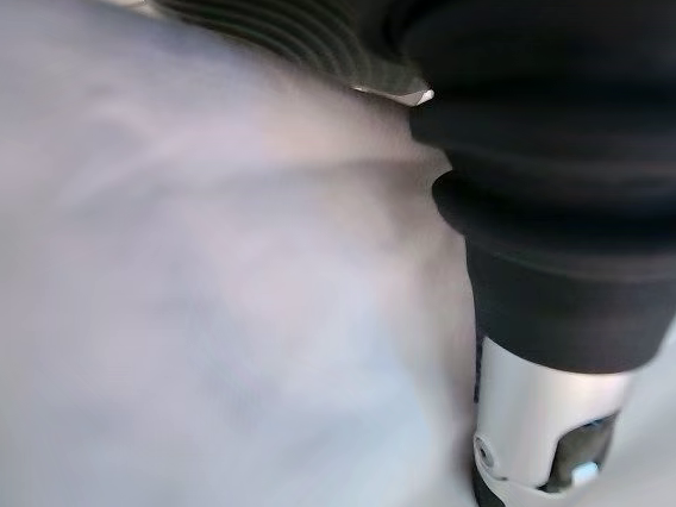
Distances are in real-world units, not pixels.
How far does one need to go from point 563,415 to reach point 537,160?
7.4 centimetres

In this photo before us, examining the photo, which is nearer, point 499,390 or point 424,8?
point 424,8

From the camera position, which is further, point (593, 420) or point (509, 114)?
point (593, 420)

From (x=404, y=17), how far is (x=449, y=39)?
0.011 m

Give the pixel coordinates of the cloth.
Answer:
[195, 333]

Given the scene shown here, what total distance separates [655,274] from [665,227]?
1.6 cm

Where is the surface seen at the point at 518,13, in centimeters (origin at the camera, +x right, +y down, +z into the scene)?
(3.0, -3.9, 6.4)

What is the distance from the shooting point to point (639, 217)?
0.275 feet

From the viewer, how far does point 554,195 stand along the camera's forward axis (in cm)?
8.7

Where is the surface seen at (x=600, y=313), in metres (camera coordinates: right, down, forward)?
(0.062, 0.014, 0.086)

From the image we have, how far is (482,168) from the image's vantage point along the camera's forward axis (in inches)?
3.27

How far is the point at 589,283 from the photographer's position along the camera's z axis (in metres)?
0.083

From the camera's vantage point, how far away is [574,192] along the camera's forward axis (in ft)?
0.299

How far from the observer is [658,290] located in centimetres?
8.2

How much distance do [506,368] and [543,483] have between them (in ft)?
0.148

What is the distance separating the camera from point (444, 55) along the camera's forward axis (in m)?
0.078

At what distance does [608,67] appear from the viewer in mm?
64
